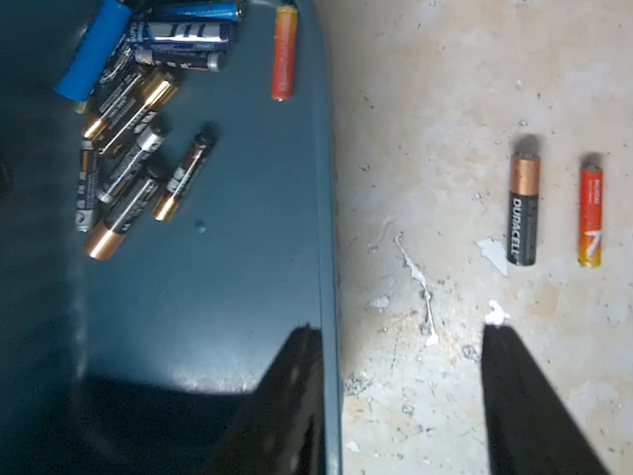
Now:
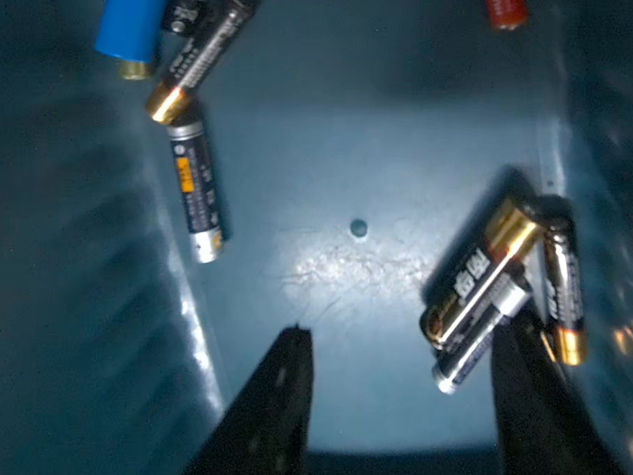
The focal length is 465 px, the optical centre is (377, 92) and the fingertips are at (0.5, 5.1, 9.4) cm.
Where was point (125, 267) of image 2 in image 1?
[47, 231]
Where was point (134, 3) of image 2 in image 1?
[83, 69]
